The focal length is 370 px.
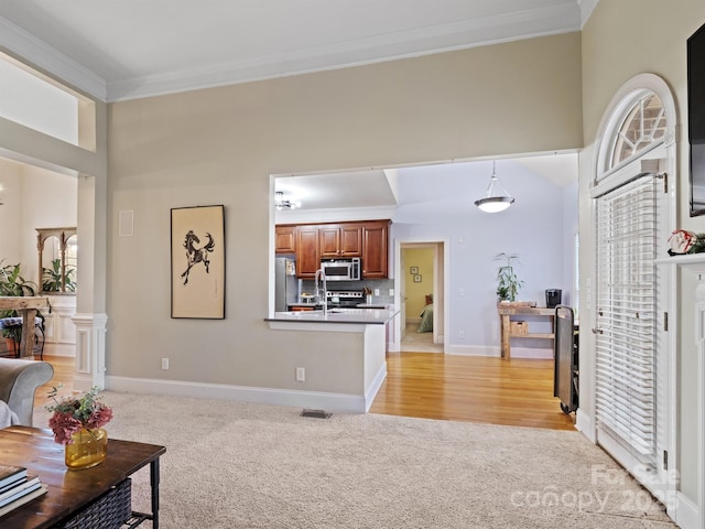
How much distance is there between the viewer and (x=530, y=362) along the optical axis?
565 centimetres

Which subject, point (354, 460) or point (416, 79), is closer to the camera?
point (354, 460)

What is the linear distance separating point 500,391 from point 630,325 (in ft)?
6.77

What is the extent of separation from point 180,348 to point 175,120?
7.95ft

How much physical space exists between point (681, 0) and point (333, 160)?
2.50m

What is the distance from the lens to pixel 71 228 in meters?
6.25

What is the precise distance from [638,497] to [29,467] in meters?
3.01

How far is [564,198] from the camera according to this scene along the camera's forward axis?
19.2 feet

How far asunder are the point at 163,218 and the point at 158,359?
151 centimetres

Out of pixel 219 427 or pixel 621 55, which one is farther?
pixel 219 427

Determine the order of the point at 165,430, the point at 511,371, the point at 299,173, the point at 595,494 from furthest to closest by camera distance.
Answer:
the point at 511,371
the point at 299,173
the point at 165,430
the point at 595,494

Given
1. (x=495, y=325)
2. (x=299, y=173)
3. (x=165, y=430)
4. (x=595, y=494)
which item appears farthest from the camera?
(x=495, y=325)

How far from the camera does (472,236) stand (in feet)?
20.7

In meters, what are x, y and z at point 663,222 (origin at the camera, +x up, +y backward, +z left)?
(0.23, -2.04, -1.71)

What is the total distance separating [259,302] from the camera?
12.1ft

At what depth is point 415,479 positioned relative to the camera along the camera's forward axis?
7.34 feet

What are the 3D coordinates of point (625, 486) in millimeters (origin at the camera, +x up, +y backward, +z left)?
(-1306, -2186, -1604)

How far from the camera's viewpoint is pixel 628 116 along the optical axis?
8.28 ft

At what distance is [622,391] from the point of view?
7.88 feet

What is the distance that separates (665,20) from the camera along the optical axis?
197 cm

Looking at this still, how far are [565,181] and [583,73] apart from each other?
9.71 ft

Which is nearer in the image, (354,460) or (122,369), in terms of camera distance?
(354,460)

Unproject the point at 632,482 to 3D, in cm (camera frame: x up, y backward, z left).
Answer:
(-130, -222, -168)
